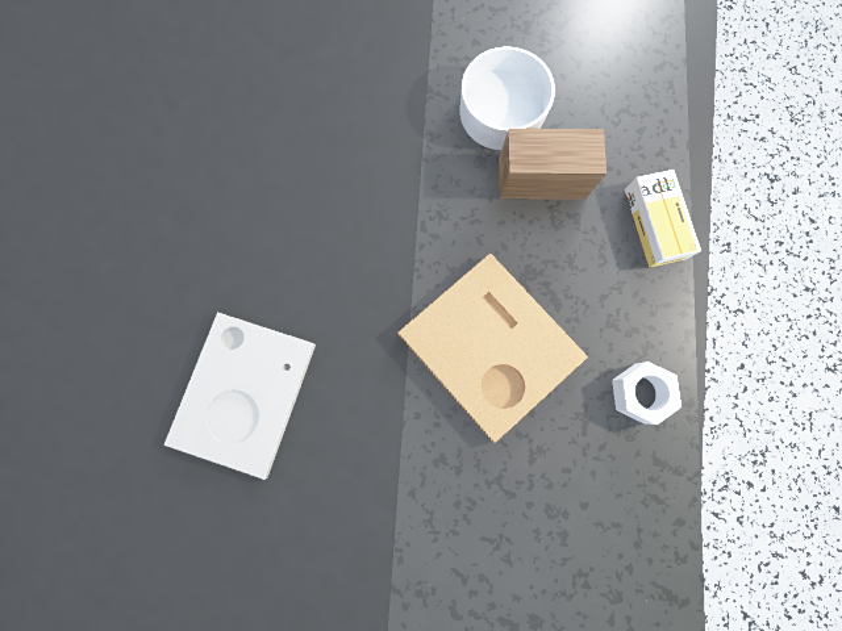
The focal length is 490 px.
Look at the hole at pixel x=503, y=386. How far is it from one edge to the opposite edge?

About 0.032 m.

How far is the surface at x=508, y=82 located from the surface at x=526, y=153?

About 0.091 m.

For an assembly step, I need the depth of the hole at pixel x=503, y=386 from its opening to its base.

About 0.008 m.

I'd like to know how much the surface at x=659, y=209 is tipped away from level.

About 0°.

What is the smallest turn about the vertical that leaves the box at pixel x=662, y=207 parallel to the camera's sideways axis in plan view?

About 77°.

